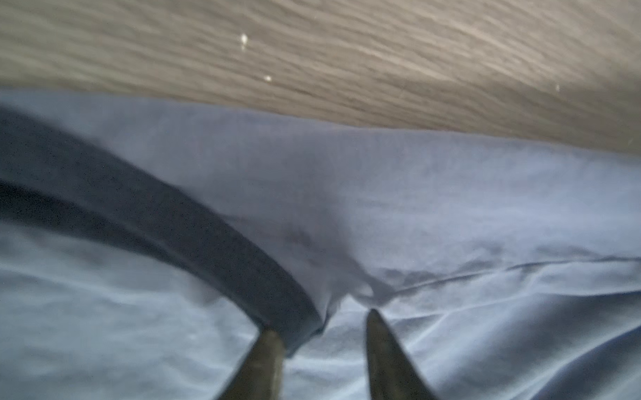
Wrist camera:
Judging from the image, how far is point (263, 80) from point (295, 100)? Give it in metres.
0.012 meters
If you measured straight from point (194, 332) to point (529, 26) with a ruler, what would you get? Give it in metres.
0.181 meters
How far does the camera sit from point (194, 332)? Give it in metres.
0.100 meters
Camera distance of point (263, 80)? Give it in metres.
0.080 meters
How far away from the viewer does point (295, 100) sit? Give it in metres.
0.084 meters
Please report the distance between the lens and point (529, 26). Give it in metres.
0.093 meters
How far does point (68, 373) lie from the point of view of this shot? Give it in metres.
0.093 meters
